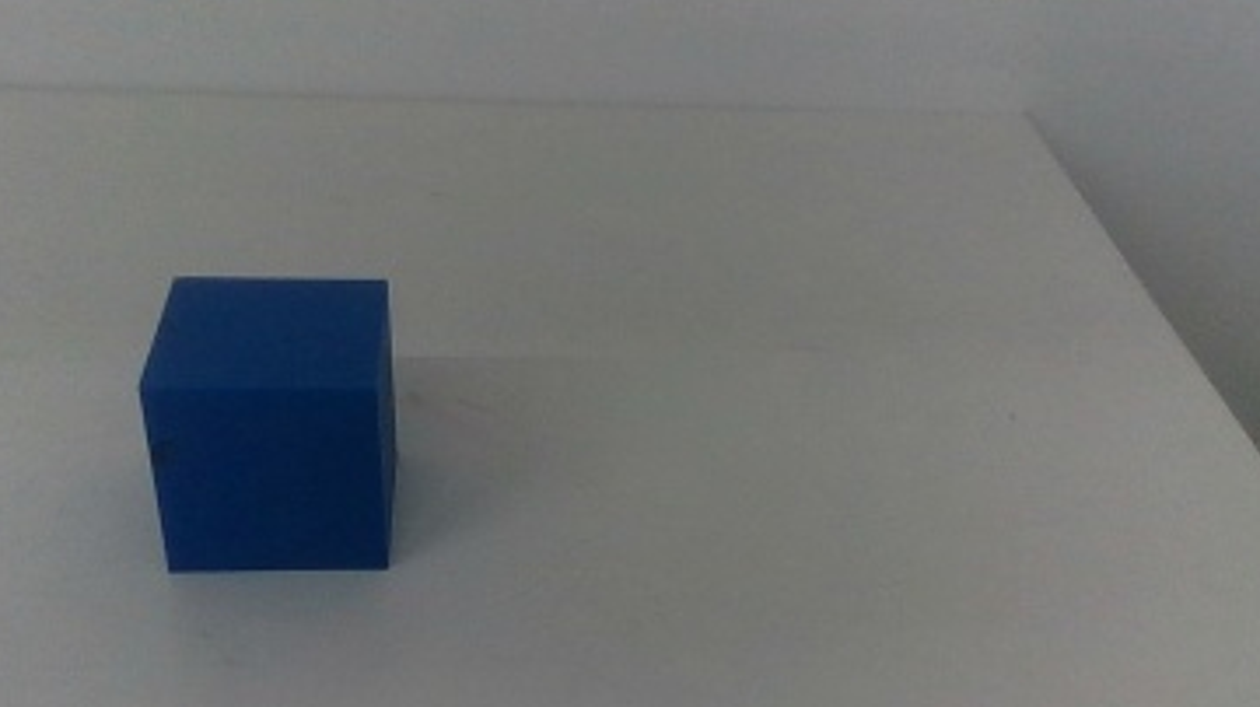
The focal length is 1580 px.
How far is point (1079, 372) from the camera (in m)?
0.486
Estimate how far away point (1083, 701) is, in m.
0.359
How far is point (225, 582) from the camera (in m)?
0.378
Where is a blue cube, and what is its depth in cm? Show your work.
Location: (274, 421)
Edge pixels: (267, 281), (267, 568)
Size in the image = 568 - 281 = 287 px
True size ≈ 7.0 cm
Distance = focal length · true size / size in the image = 1580 · 7.0 / 287 = 38.5 cm
